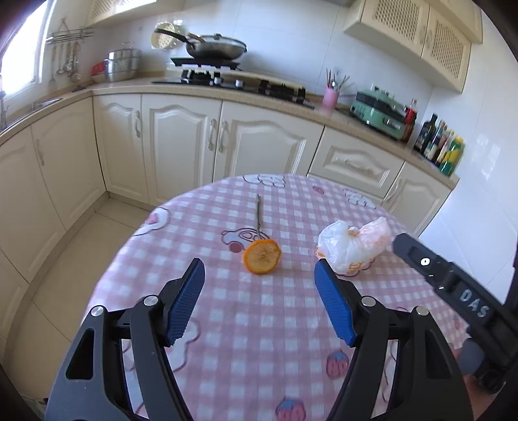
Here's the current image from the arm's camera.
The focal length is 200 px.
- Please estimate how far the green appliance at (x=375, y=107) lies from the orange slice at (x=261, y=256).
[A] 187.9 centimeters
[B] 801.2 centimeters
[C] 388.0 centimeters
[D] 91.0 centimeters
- [D]
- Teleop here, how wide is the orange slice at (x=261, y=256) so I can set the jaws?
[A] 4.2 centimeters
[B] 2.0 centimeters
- [A]
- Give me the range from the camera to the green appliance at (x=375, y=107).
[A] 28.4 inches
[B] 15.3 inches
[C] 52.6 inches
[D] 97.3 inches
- [A]
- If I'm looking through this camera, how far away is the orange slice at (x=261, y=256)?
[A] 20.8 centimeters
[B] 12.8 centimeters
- [A]
